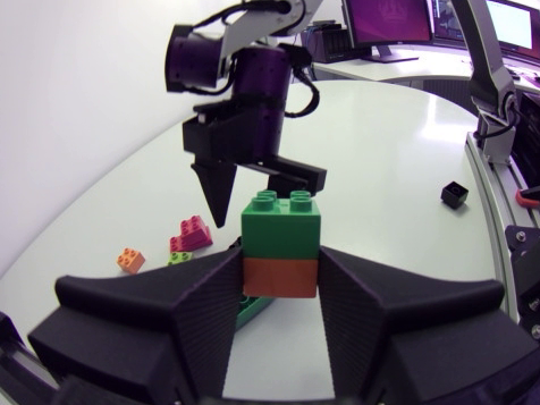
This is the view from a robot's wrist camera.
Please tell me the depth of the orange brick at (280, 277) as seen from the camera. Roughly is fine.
11 centimeters.
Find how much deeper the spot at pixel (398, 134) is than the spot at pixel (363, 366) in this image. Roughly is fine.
44 centimeters.
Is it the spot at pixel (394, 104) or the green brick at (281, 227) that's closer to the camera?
The green brick at (281, 227).
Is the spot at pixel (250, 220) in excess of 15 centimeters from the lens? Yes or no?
No.
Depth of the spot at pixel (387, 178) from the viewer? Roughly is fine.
39 centimeters.
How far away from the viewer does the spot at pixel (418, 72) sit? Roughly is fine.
93 centimeters.
